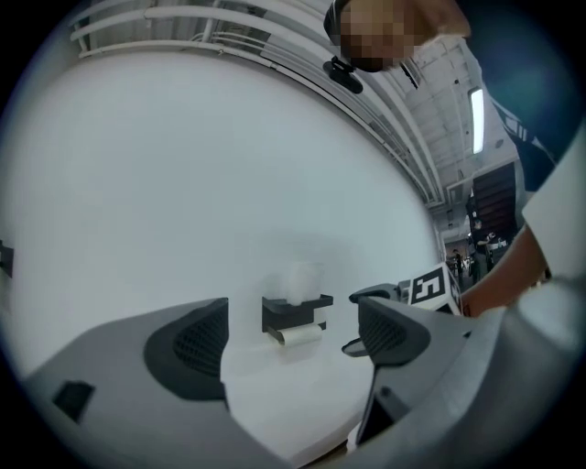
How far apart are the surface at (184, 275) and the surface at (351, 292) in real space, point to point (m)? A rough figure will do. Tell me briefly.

The 3D distance between the surface at (184, 275) and the surface at (351, 292) comes to 0.56 metres.

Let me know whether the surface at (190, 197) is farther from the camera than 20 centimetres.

yep

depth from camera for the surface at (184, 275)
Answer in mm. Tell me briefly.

The estimated depth of the surface at (184, 275) from the camera is 255 millimetres.

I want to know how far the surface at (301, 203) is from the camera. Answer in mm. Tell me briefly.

In camera coordinates, the surface at (301, 203) has a depth of 476 millimetres.

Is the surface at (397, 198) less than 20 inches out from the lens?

nope

